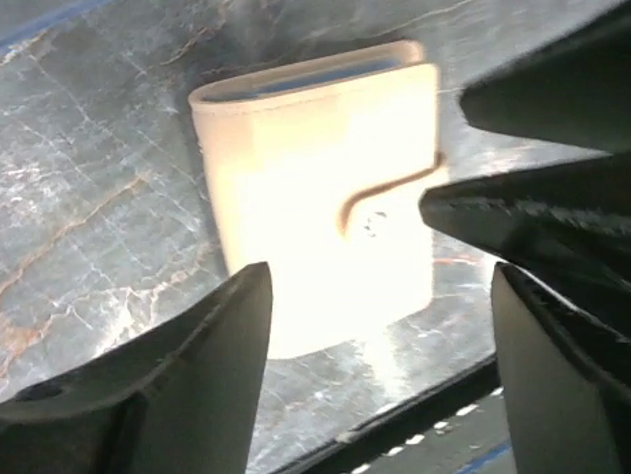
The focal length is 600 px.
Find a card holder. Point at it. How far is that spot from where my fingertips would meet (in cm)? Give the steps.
Where the fingertips would meet: pixel (380, 278), depth ≈ 14.9 cm
Card holder: pixel (325, 160), depth ≈ 18.7 cm
Ahead = object depth − fingertip depth = 18.7 − 14.9 = 3.8 cm
Right of the fingertips ≈ -1.8 cm
Down from the fingertips ≈ -3.2 cm
Total distance = √(ahead² + right² + down²) = √(3.8² + (-1.8)² + (-3.2)²) = 5.3 cm
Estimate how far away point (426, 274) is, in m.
0.235
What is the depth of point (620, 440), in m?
0.062
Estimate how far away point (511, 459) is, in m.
0.382
